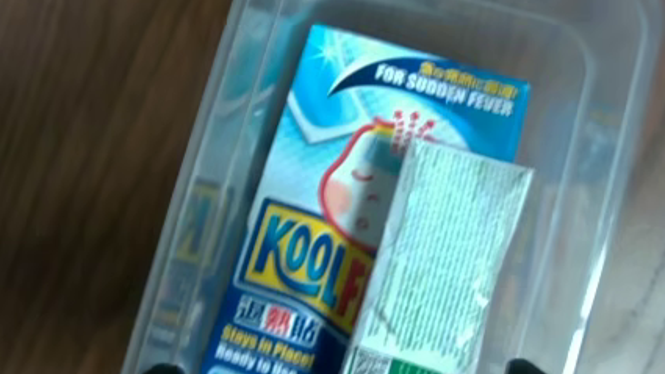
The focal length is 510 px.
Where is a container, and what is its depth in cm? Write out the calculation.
Pixel: (506, 0)
Edges: (185, 160), (598, 278)
Apparent size = sqrt((598 - 185)^2 + (278 - 160)^2) = 430 px
Real size: about 21.5 cm
Distance from the camera = focal length * real size / apparent size = 510 * 21.5 / 430 = 25.5 cm
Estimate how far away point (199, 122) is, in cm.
26.0
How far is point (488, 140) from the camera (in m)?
0.225
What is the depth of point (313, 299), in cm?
22.5
